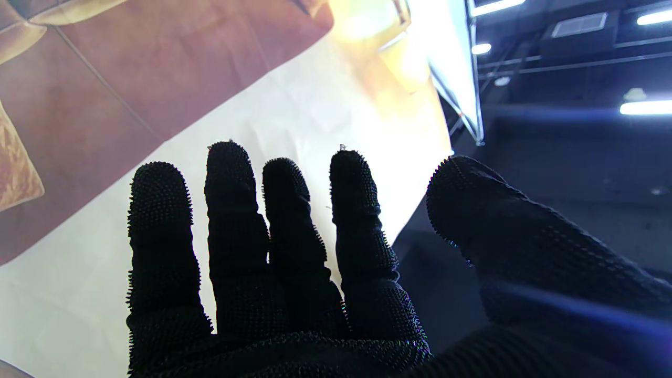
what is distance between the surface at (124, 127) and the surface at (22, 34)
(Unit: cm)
About 22.1 cm.

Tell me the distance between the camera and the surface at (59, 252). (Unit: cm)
About 61.7 cm.

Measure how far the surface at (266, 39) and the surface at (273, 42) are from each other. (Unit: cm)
About 2.3 cm.

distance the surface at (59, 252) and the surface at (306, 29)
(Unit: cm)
About 83.7 cm.

